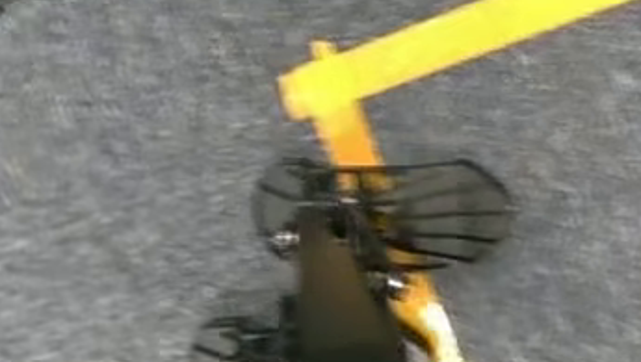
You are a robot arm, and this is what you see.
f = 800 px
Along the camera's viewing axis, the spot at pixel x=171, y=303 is 24.3 centimetres out.
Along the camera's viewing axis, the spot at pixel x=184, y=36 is 22.0 centimetres out.
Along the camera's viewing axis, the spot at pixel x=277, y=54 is 21.5 centimetres out.
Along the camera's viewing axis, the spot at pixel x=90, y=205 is 23.8 centimetres out.
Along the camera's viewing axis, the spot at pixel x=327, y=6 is 20.8 centimetres out.
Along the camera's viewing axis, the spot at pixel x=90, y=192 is 23.7 centimetres out.
